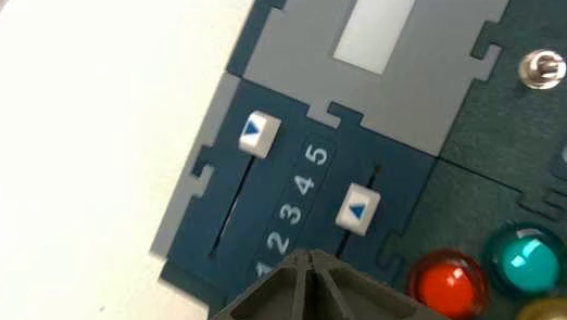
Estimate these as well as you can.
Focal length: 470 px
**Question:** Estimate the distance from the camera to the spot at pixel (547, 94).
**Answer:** 0.198 m

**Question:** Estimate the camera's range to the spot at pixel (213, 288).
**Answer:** 0.228 m

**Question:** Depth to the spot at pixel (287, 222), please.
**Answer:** 0.221 m

